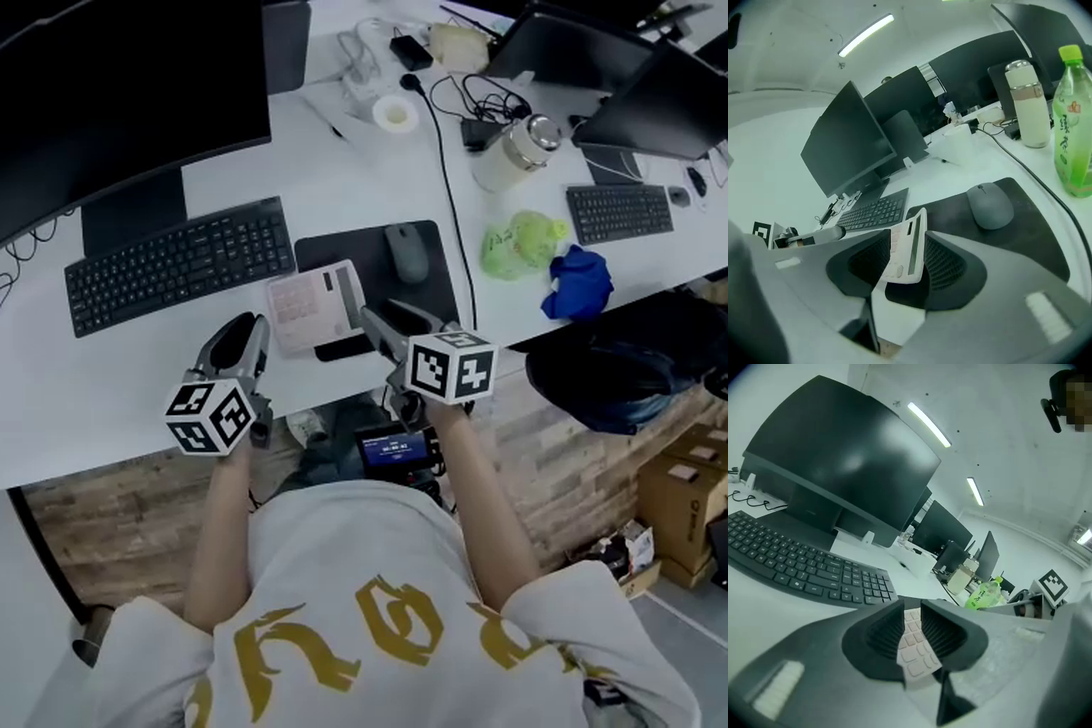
Prompt: Which one is farther, camera-wise: the surface at (852,178) or the calculator at (913,256)?
Response: surface at (852,178)

Prompt: Depth comparison between the surface at (1001,159) and the surface at (847,155): which is farther?
Response: surface at (847,155)

Prompt: Let me know whether the surface at (923,148) is farther from the camera than 80 cm. Answer yes or no.
Response: no

